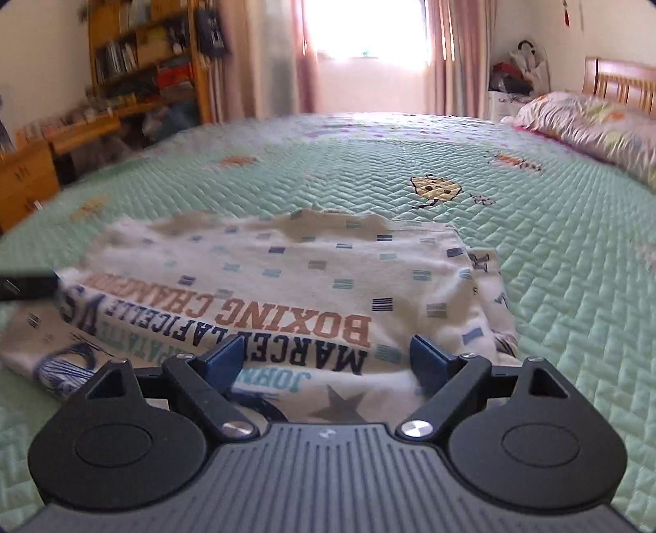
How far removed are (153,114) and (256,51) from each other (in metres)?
0.844

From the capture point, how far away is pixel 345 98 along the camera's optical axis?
6.621 ft

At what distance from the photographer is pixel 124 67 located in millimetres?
1474

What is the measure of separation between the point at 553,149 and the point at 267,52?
6.209ft

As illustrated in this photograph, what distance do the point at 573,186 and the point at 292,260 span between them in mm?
537

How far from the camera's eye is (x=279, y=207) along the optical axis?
36.0cm

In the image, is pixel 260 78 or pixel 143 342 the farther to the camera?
pixel 260 78

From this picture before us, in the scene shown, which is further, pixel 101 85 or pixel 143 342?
pixel 101 85

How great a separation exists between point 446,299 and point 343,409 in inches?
3.67

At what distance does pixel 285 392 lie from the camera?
0.135 m

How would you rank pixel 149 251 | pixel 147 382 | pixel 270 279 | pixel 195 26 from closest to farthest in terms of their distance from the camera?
pixel 147 382, pixel 270 279, pixel 149 251, pixel 195 26

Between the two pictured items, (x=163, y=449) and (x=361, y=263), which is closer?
(x=163, y=449)

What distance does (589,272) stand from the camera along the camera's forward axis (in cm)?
21.0

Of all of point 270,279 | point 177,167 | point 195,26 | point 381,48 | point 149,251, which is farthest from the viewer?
point 381,48

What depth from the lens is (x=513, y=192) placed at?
0.381 m

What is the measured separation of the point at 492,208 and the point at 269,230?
0.259m

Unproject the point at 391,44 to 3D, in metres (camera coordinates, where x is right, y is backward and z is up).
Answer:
(0.521, -2.042, 1.871)

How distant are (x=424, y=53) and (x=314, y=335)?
8.102 feet

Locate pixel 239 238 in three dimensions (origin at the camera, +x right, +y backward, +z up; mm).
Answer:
(-83, -275, 27)

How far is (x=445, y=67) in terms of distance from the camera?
1762 mm

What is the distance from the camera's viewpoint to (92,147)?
1.496 metres

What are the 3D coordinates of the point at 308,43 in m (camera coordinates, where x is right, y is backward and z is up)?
(-0.144, -1.749, 1.587)

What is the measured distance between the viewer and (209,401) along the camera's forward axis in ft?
0.216
